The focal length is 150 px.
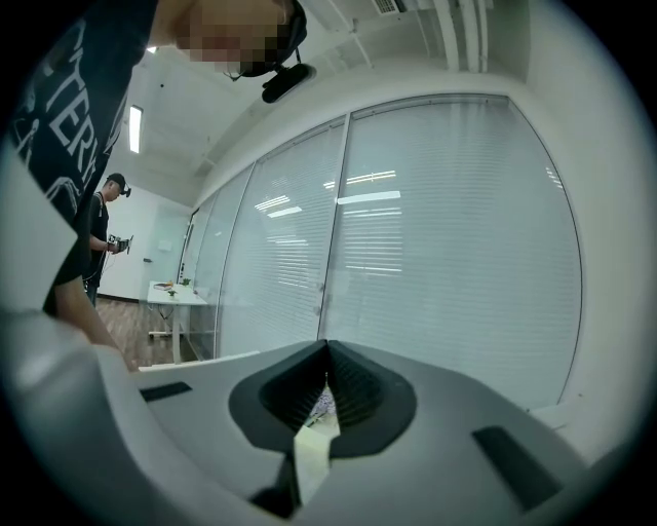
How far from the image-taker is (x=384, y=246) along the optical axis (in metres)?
0.595

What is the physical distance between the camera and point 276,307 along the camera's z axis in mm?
830

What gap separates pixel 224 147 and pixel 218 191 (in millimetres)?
1180

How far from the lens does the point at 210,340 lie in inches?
49.27

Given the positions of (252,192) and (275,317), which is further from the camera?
(252,192)

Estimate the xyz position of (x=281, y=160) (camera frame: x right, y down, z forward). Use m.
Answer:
(-0.401, -0.850, 1.140)

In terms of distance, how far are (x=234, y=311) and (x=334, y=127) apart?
5.109 ft

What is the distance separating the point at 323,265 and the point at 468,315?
0.603 m

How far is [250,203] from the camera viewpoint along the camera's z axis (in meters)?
1.235

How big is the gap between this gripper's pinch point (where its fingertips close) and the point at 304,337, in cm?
68.0

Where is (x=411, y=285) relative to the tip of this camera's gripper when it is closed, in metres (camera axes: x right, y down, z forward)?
(0.300, 0.031, 0.409)

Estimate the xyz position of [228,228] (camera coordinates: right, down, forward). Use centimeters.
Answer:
(-101.9, -33.5, 138.6)

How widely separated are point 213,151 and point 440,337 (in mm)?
4119

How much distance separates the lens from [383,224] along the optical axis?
24.18 inches

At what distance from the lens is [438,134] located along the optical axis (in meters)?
0.533

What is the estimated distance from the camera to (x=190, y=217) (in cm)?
296.5

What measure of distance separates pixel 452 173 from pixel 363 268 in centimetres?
55.4

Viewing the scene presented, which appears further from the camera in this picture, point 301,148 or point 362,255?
point 301,148

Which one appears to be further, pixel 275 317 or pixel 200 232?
pixel 200 232

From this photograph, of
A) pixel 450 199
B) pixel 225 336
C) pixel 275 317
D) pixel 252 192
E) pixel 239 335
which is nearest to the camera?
pixel 450 199

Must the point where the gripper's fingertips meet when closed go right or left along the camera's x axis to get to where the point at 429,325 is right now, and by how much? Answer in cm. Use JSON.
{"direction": "right", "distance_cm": 34.8}

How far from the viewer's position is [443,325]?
0.429 m

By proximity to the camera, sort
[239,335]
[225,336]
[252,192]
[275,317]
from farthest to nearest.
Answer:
1. [252,192]
2. [225,336]
3. [239,335]
4. [275,317]

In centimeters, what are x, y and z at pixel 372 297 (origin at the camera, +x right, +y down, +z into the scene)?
(16.6, 13.9, 58.2)

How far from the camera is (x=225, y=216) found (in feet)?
4.989

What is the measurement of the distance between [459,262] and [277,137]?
179.3cm

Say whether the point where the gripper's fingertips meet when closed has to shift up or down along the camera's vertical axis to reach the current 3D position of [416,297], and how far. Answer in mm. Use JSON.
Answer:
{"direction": "down", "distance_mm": 73}
